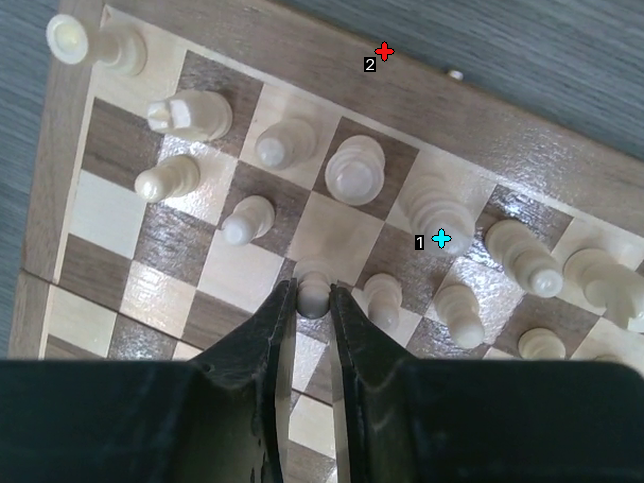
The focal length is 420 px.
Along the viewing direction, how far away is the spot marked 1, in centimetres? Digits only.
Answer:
10.3
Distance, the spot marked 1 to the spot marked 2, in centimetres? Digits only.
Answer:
7.5
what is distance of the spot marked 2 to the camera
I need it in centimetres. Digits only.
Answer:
14.2
